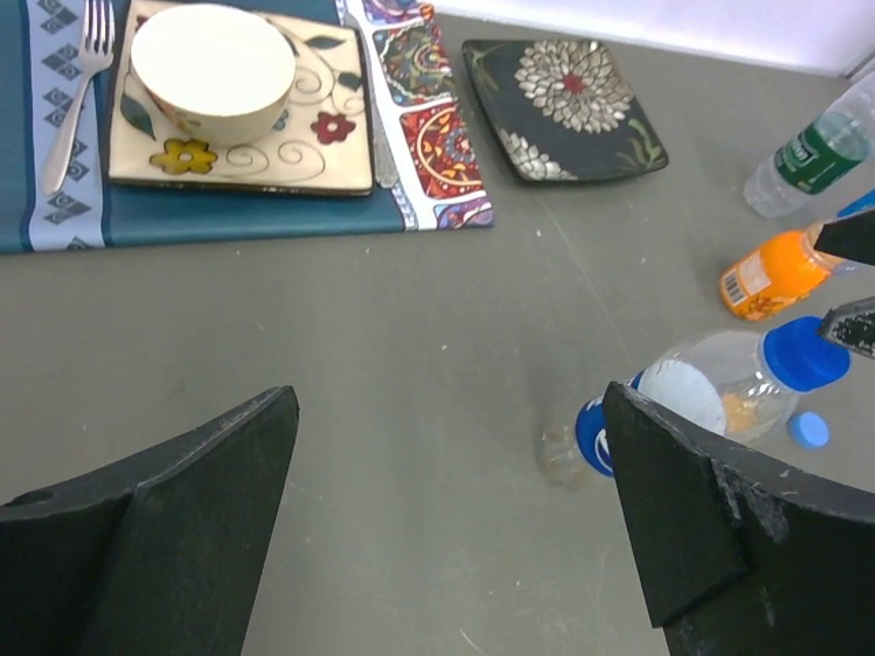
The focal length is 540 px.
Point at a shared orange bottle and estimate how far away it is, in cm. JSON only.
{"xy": [785, 269], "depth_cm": 47.4}
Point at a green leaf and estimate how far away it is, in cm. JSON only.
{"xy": [134, 112], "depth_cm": 43.4}
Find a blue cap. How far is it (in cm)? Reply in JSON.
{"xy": [803, 361], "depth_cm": 22.0}
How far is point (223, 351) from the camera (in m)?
0.393
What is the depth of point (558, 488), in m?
0.417
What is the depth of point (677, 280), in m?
0.538
